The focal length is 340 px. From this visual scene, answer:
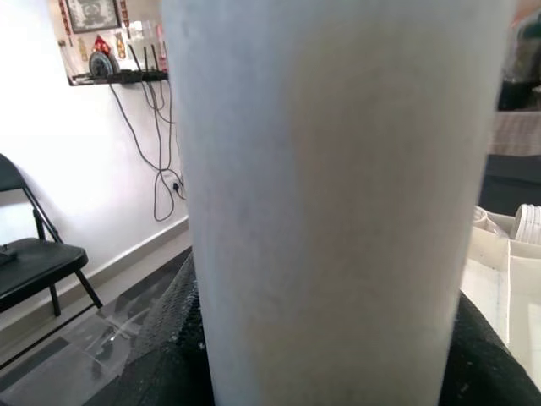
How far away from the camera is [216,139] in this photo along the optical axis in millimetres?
49

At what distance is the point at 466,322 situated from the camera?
0.07 meters

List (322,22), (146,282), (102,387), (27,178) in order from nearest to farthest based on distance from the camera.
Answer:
(322,22)
(102,387)
(146,282)
(27,178)

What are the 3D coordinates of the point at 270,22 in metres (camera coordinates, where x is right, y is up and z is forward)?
(0.000, 0.021, 0.041)

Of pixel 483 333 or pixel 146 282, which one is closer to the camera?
pixel 483 333

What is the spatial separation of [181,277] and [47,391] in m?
0.20

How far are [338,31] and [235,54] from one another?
0.01 m

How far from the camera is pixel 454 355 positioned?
0.06 m

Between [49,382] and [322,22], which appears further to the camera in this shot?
[49,382]

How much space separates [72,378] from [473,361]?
0.780 feet

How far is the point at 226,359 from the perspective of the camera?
58 mm

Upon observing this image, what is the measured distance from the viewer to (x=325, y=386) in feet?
0.18

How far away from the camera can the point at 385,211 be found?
0.161 feet

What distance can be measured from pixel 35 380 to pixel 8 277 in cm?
80.3

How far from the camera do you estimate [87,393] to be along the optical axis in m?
0.20

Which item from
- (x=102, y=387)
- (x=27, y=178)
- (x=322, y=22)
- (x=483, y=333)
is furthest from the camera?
(x=27, y=178)

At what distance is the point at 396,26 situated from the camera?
0.136 ft

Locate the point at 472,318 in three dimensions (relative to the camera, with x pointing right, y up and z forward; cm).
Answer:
(3.9, -2.3, 6.6)

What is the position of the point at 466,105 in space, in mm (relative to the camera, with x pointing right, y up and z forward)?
(27, 13, 47)

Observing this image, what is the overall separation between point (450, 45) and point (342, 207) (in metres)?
0.03

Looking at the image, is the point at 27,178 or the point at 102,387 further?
the point at 27,178

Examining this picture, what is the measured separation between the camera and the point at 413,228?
51mm
